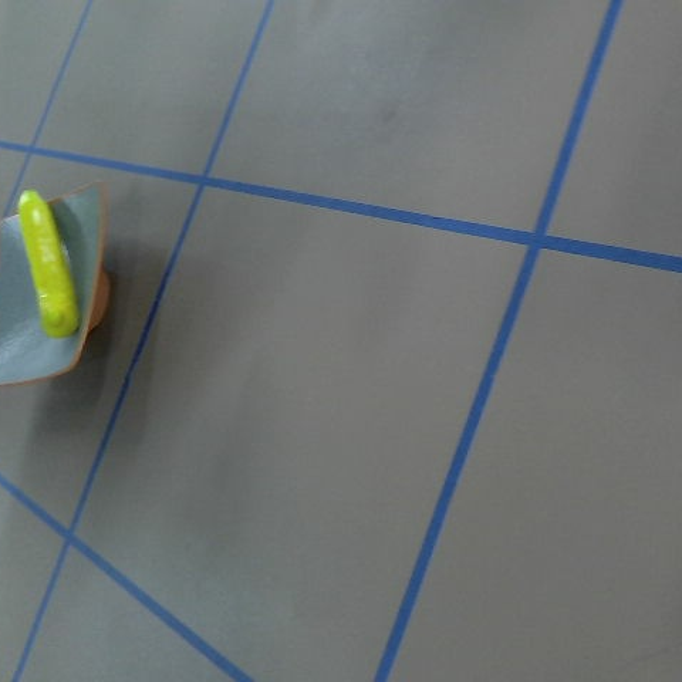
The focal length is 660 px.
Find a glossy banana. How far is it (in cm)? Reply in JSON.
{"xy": [58, 309], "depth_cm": 67.4}
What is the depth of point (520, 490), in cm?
44.3
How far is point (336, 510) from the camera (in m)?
0.52
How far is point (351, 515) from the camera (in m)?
0.51
